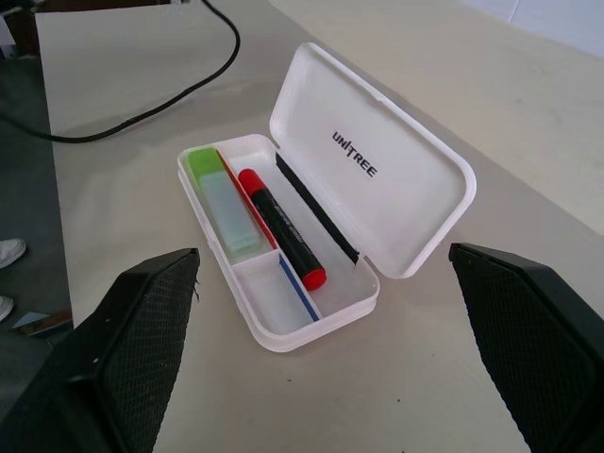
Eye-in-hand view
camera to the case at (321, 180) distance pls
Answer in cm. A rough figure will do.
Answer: ~30 cm
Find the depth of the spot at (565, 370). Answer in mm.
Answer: ~61 mm
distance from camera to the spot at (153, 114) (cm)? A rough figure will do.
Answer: ~39 cm
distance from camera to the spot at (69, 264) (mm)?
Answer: ~263 mm
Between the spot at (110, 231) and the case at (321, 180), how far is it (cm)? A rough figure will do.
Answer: ~17 cm
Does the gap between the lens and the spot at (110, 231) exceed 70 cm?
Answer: no
